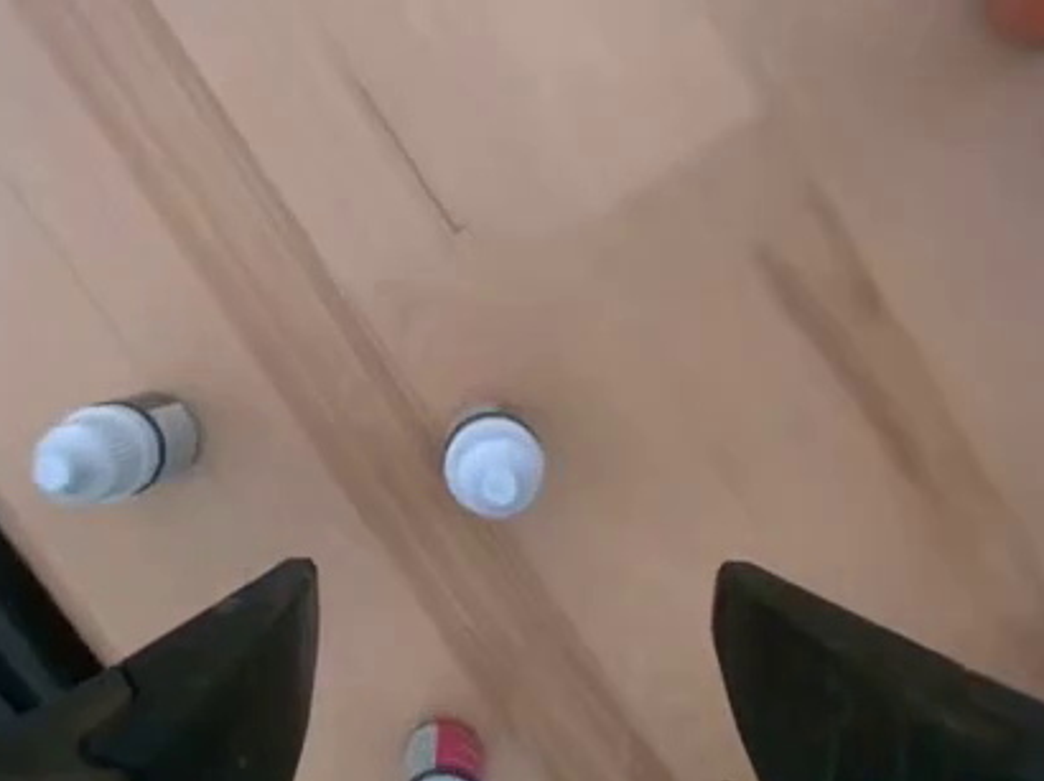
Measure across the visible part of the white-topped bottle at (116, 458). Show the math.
Real size ≈ 1.8 cm
Edges: (103, 403), (126, 497)
Size in pixels = √((126 − 103)² + (497 − 403)²) = 97 px
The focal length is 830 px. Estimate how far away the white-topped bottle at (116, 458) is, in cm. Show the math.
Distance = focal length × real size / size in pixels = 830 × 1.8 / 97 = 15.4 cm
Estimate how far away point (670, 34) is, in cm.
17.5
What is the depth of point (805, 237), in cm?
18.1
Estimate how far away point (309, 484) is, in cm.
18.9
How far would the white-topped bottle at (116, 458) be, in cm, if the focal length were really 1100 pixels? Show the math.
Distance = focal length × real size / size in pixels = 1100 × 1.8 / 97 = 20.4 cm
